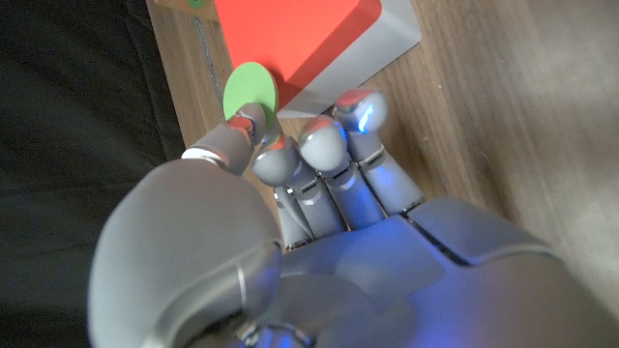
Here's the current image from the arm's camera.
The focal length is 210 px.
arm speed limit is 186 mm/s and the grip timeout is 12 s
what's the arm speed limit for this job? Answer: 186 mm/s
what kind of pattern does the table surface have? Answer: it has a brownish wood grain pattern.
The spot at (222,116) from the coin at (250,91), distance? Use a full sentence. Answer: As the crow flies, the spot at (222,116) to the coin at (250,91) is 29.9 centimetres.
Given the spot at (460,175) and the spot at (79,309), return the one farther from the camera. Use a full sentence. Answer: Measured from the camera, the farther of the spot at (460,175) and the spot at (79,309) is the spot at (79,309).
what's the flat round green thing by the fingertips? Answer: it looks like a plain green disc, maybe a token or counter.
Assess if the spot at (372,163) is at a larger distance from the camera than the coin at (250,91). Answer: no
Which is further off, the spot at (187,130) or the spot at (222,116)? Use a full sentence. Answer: Given the spot at (187,130) and the spot at (222,116), the farther one from the lens is the spot at (187,130).
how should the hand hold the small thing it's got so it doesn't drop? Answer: pinch it gently but firmly
